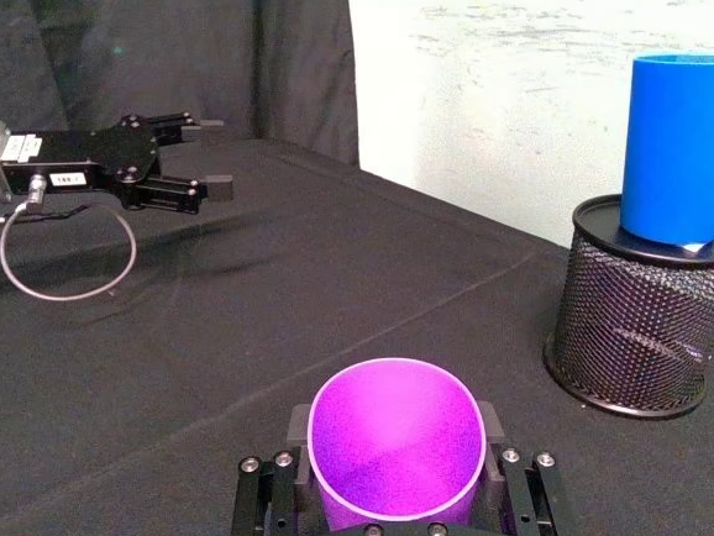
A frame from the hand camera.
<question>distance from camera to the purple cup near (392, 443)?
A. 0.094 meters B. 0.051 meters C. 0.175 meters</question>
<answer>C.</answer>
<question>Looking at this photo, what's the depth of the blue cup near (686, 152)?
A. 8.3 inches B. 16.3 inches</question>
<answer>A.</answer>
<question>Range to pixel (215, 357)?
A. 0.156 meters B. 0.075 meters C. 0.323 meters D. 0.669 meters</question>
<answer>C.</answer>
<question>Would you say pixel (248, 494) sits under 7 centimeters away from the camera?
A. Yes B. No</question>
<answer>B.</answer>
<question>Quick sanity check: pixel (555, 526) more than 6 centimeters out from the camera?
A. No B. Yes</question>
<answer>B.</answer>
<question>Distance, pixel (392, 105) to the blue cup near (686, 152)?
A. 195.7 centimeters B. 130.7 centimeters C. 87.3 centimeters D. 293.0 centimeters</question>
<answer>C.</answer>
